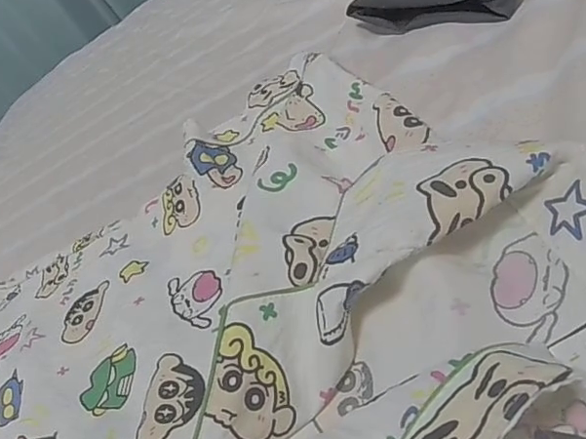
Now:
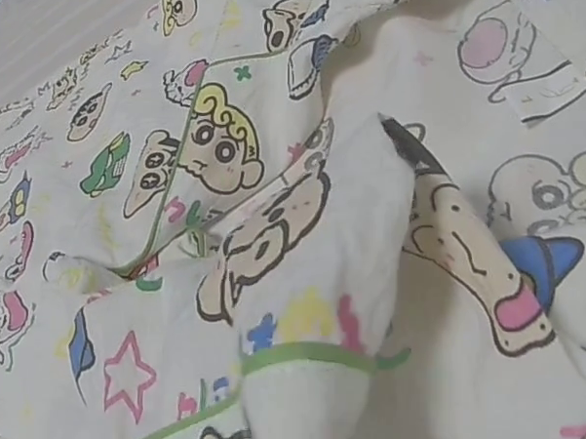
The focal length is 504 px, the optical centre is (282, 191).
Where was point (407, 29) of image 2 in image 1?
[439, 271]
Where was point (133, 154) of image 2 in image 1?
[141, 376]
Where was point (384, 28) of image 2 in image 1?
[415, 269]
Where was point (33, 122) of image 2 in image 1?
[21, 310]
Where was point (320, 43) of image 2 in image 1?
[352, 288]
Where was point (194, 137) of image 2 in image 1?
[221, 382]
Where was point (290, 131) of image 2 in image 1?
[321, 375]
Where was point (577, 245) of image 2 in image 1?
out of view
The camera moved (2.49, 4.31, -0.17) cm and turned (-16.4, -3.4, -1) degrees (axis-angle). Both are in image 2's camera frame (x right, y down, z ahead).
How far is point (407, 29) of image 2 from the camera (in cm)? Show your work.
In image 1: (439, 271)
Lens distortion: too large to triangulate
Depth by eye ≈ 19.8 cm
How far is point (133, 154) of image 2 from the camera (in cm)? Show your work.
In image 1: (141, 376)
Lens distortion: too large to triangulate
Depth by eye ≈ 29.1 cm
